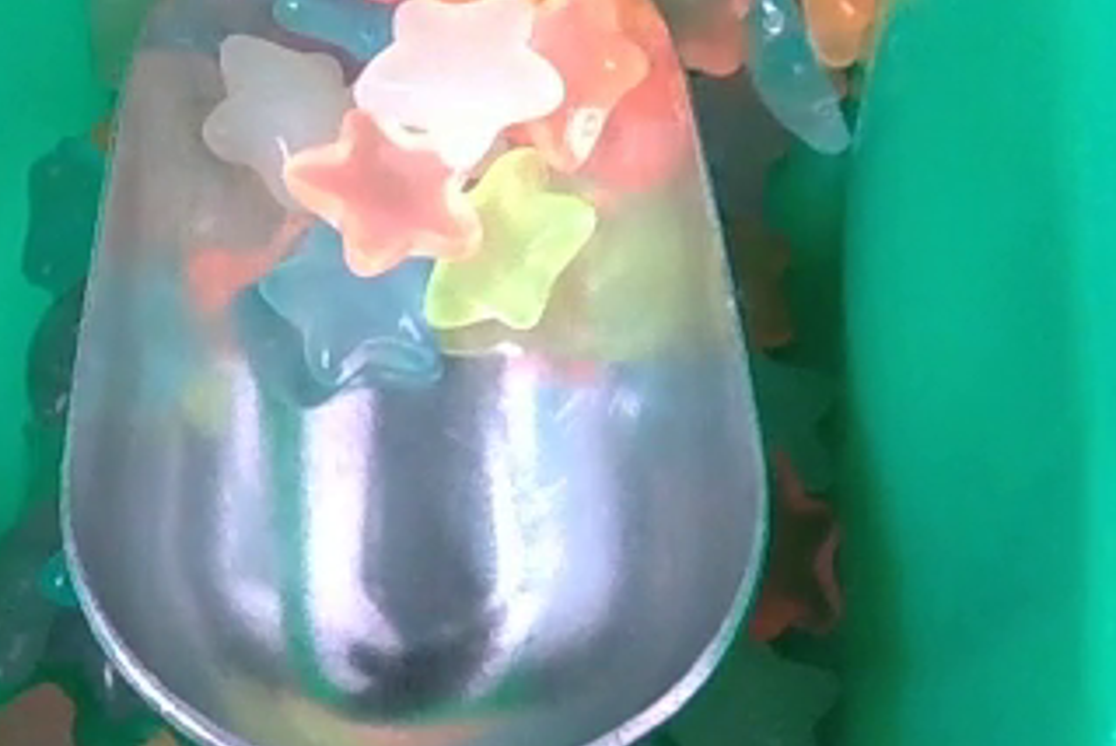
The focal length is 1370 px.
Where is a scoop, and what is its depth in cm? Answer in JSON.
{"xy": [418, 597], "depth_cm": 11.2}
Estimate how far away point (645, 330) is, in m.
0.122
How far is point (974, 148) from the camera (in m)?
0.115
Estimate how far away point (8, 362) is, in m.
0.159
